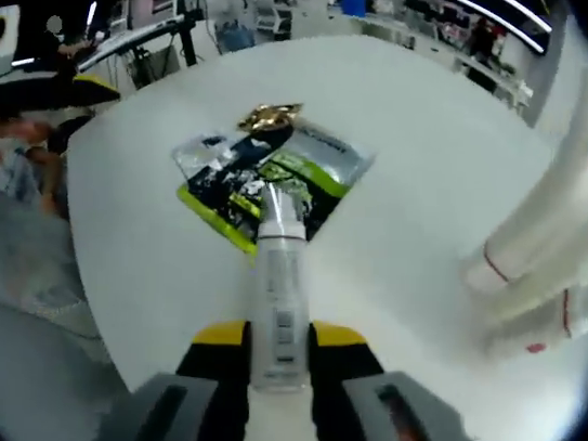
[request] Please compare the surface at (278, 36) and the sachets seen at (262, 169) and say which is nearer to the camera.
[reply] The sachets seen at (262, 169)
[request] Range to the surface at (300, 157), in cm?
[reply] Roughly 19.9cm
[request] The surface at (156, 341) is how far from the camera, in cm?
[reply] Roughly 11.0cm
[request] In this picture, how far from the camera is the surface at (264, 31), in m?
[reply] Roughly 2.387m
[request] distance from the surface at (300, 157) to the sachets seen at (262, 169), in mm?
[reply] Roughly 37mm
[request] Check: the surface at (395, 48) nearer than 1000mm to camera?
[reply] Yes
